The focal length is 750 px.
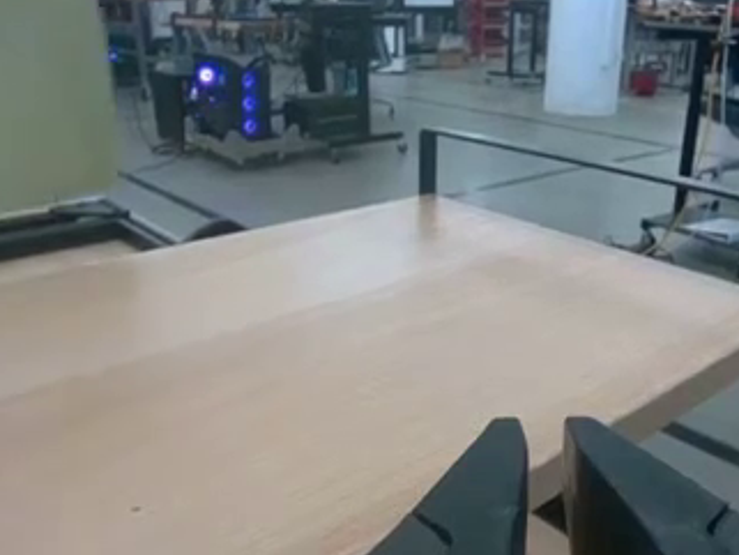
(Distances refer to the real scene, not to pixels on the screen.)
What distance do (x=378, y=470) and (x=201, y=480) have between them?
0.037 meters

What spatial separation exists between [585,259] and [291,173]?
12.603ft

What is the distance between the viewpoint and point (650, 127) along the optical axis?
14.879 feet

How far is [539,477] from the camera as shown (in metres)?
0.160

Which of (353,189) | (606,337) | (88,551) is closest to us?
(88,551)

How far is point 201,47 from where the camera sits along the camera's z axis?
15.131 feet

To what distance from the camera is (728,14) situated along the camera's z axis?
2.674 meters

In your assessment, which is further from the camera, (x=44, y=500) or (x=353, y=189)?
(x=353, y=189)

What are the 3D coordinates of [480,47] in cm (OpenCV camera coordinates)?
(74.1, -151.7, 496.0)

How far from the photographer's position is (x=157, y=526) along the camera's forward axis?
5.71 inches

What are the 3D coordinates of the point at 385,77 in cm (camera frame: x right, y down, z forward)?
(12.8, -137.4, 524.9)

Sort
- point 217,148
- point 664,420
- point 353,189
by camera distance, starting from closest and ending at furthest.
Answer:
1. point 664,420
2. point 353,189
3. point 217,148

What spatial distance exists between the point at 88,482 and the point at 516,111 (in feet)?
15.890

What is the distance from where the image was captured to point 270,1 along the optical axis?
14.453 ft

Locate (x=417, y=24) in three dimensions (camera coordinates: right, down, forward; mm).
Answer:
(329, -1646, 4951)

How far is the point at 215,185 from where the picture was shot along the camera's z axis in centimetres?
385.3

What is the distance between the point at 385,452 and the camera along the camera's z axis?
165 millimetres

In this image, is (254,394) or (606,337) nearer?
(254,394)

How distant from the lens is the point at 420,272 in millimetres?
276

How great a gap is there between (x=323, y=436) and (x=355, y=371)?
3.3 cm

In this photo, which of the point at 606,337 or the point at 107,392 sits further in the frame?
the point at 606,337

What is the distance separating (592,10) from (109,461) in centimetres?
481.3

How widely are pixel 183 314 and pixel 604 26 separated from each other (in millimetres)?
4731
